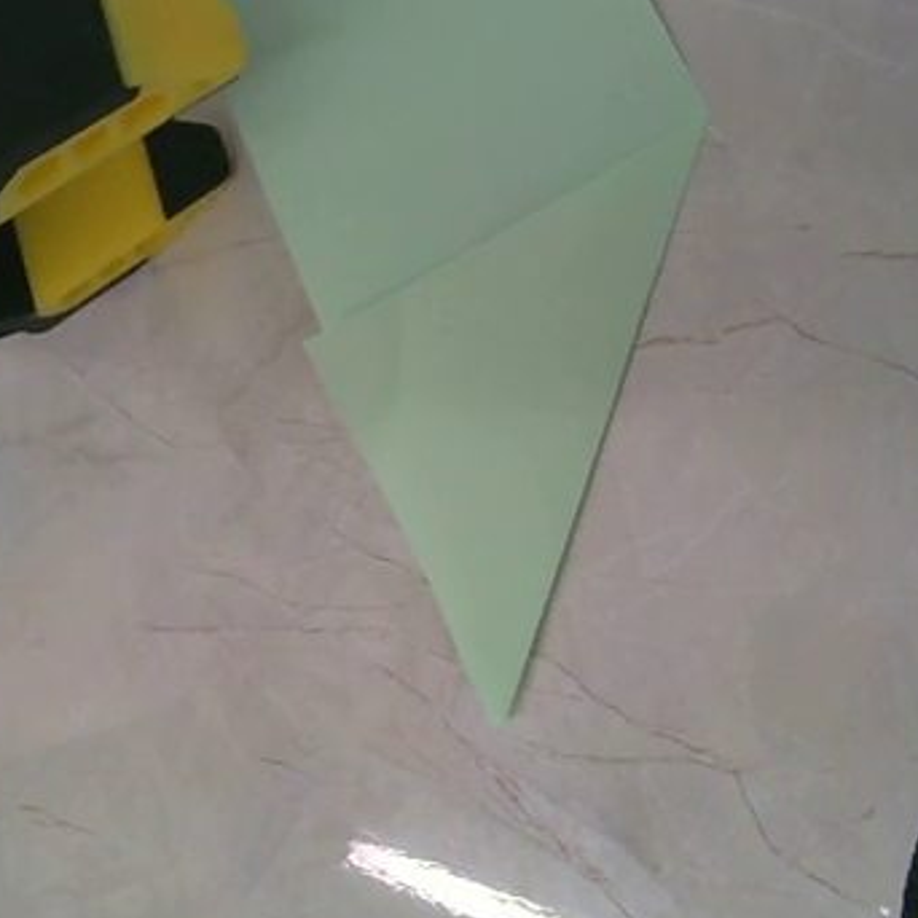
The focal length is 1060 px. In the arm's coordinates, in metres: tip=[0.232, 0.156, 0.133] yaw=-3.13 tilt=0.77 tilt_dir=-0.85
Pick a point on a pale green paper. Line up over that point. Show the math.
Pale green paper: at (463, 52)
Where the gripper would land: (749, 706)
Offset right in the picture ≈ -0.056 m
Offset up in the picture ≈ 0.145 m
Picture right, in the arm's axes = (cos(yaw), sin(yaw)) = (cos(-3.13), sin(-3.13)) = (-1.000, -0.012)
Picture up, in the arm's axes = (-sin(yaw), cos(yaw)) = (0.012, -1.000)
Move = offset right * picture right + offset up * picture up = -0.056 * (-1.000, -0.012) + 0.145 * (0.012, -1.000) = (0.058, -0.144) m
Target = tip + move = (0.232, 0.156) + (0.058, -0.144) = (0.290, 0.012) m
Length of the move = sqrt(0.058^2 + (-0.144)^2) = 0.155 m
Lined up before moving (within 0.02 m)? 0.155 >= 0.02, so no
